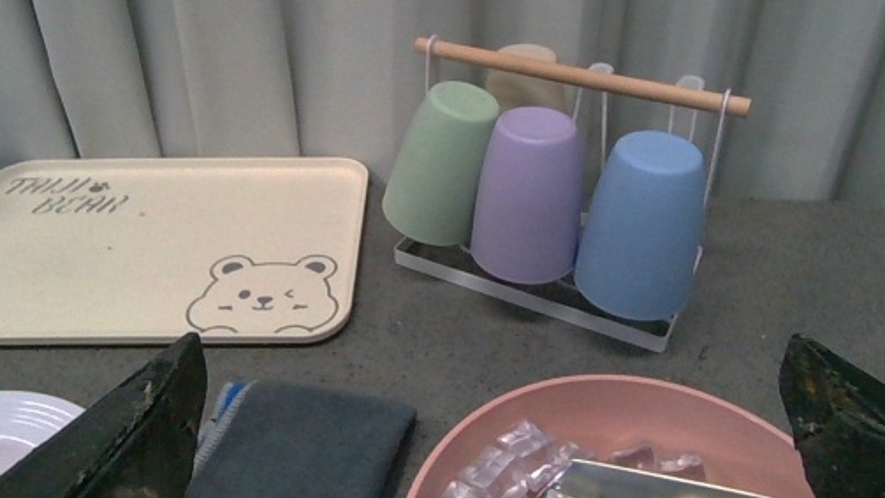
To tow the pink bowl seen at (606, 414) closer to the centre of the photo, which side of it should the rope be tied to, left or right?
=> Left
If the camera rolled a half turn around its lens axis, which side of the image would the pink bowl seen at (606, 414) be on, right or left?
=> Left
